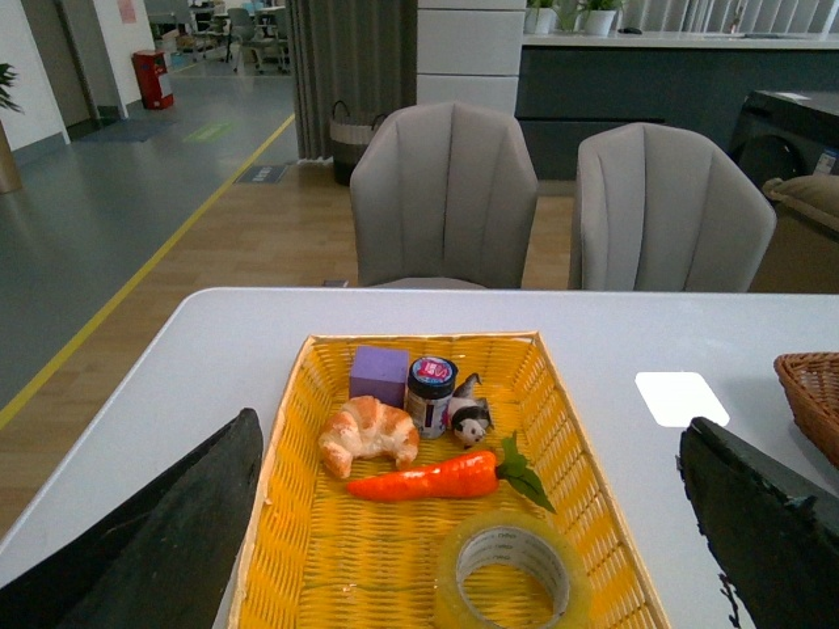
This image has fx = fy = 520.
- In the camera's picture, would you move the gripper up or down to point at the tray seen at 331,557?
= down
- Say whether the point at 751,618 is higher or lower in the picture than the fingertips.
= lower
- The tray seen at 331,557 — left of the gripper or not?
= yes
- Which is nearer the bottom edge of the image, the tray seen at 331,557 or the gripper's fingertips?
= the tray seen at 331,557
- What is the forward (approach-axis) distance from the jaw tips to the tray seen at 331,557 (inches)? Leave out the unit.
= 7.6
